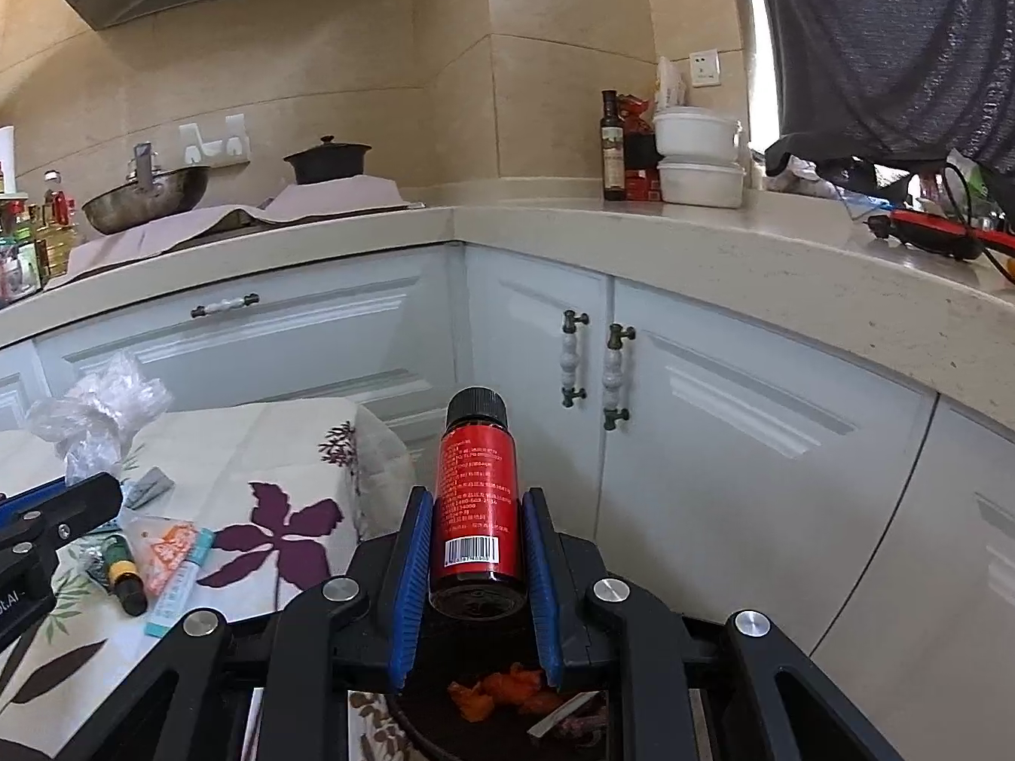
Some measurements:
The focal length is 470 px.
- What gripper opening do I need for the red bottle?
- 21 mm
